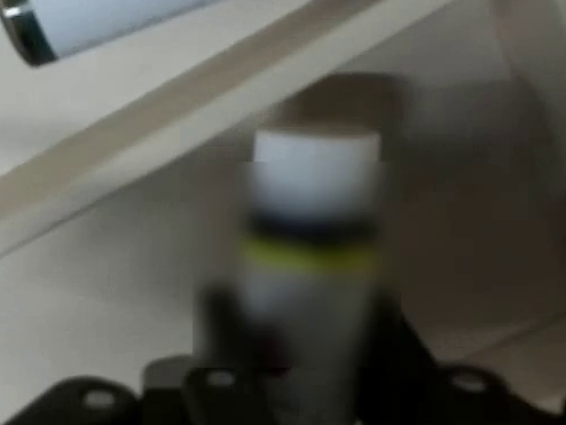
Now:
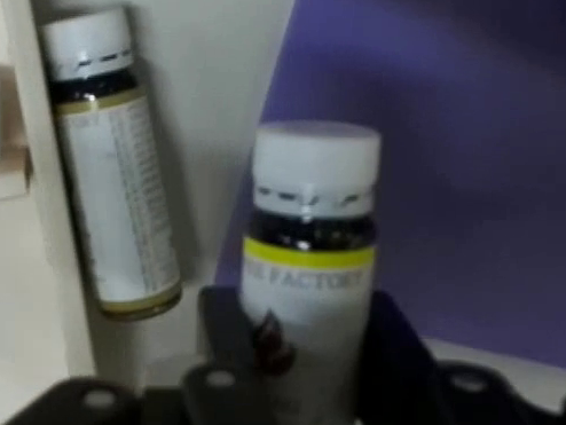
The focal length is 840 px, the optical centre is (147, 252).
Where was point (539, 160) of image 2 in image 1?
out of view
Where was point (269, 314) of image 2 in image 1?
moved
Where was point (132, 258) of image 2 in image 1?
out of view
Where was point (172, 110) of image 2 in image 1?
out of view
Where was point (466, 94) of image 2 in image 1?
out of view
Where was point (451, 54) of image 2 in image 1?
out of view
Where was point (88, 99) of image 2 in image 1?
out of view
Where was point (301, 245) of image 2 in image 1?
out of view
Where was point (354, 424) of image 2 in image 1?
on the gripper
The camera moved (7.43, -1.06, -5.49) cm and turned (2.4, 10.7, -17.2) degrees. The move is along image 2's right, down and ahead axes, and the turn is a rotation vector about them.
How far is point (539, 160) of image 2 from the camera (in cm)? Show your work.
Same point in image 1: out of view, so can't triangulate
Depth ≈ 23.9 cm
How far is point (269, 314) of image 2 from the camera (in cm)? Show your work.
Same point in image 1: it moved, so can't triangulate
Depth ≈ 14.6 cm
